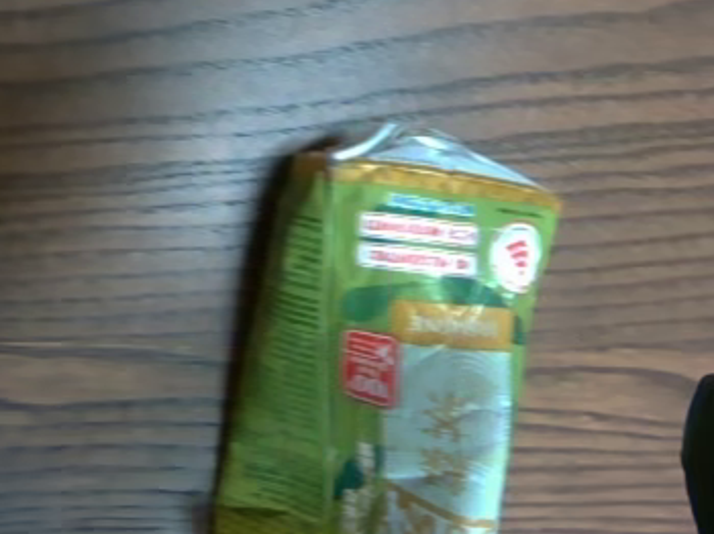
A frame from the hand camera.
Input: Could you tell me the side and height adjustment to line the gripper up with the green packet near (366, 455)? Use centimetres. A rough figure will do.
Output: For the TCP to aim directly at the green packet, the required in-plane correction is 1 cm right and 4 cm down.
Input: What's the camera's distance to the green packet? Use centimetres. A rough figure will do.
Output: From where the picture was taken, the green packet is about 14 cm away.
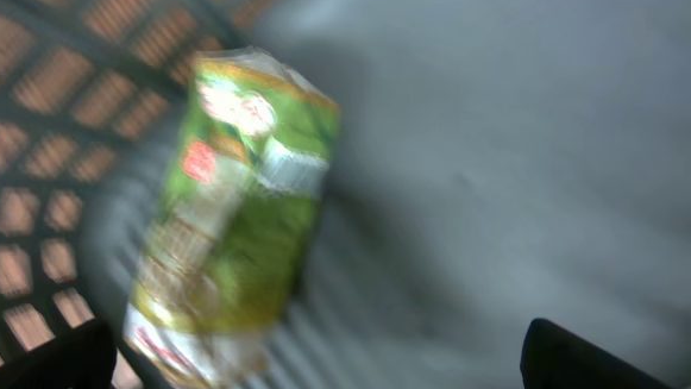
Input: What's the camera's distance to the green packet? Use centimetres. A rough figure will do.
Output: From where the picture was taken, the green packet is about 15 cm away.
